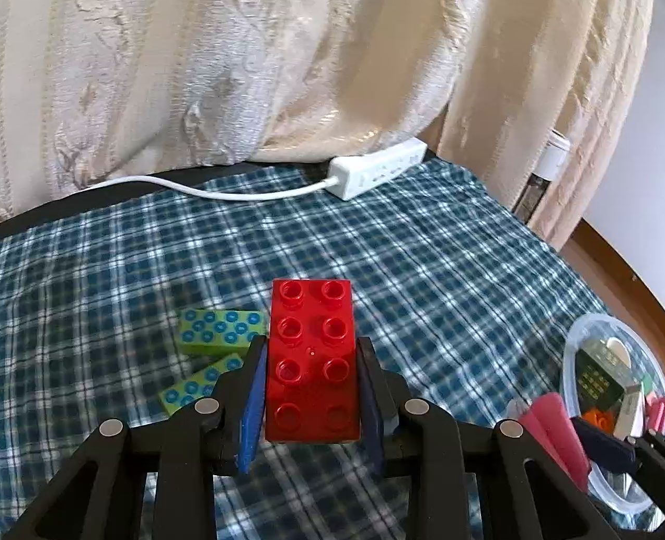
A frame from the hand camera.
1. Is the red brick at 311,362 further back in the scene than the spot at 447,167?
nope
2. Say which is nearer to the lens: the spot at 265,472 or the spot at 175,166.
the spot at 265,472
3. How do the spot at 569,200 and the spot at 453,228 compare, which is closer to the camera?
the spot at 453,228
